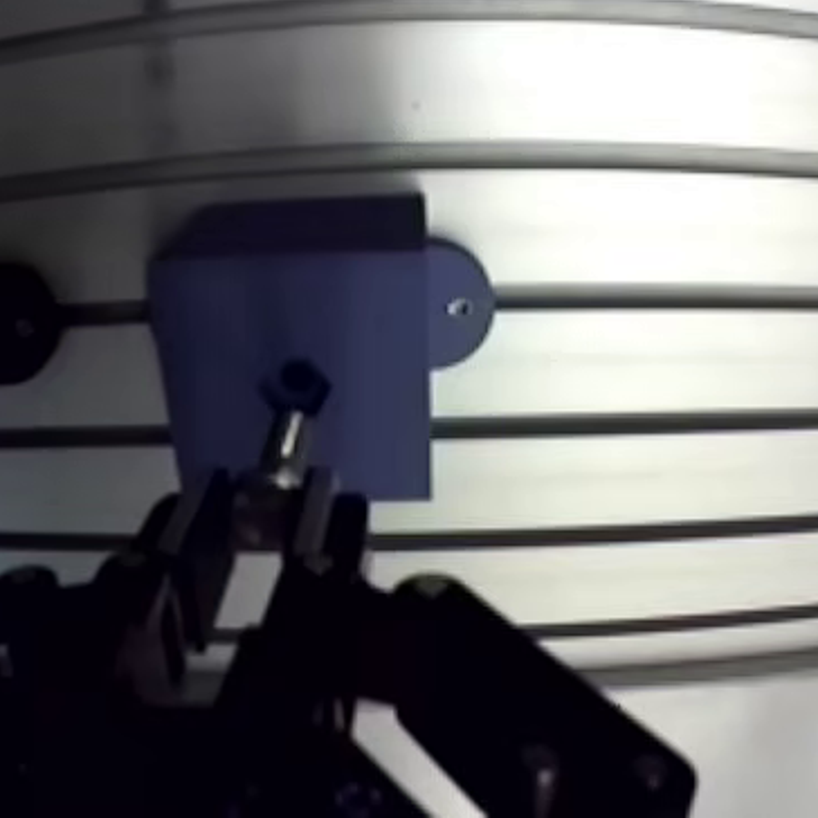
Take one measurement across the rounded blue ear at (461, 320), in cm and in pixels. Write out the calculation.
True size ≈ 3.8 cm
Edges: (459, 249), (463, 359)
Size in pixels = √((463 - 459)² + (359 - 249)²) = 110 px
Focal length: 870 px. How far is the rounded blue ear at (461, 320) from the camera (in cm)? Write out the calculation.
Depth = focal length × true size / size in pixels = 870 × 3.8 / 110 = 30.1 cm
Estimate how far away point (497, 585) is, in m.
0.351
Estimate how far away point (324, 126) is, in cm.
26.7
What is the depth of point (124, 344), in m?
0.303
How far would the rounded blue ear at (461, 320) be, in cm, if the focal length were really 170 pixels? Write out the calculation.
Depth = focal length × true size / size in pixels = 170 × 3.8 / 110 = 5.9 cm
